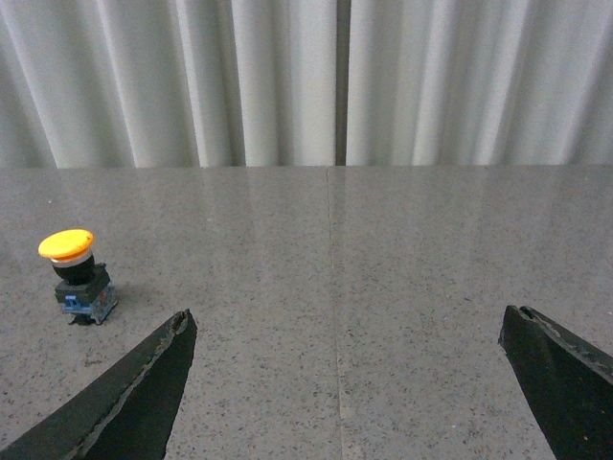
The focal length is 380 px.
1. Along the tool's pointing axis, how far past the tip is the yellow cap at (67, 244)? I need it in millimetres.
About 174 mm.
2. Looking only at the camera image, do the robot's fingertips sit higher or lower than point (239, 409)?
In the camera image, the robot's fingertips appear higher than point (239, 409).
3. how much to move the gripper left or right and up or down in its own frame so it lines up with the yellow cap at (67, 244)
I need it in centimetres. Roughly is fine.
Go 19 cm left and 8 cm down.
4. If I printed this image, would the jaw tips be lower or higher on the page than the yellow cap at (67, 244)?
In the image, the jaw tips appear lower than the yellow cap at (67, 244).
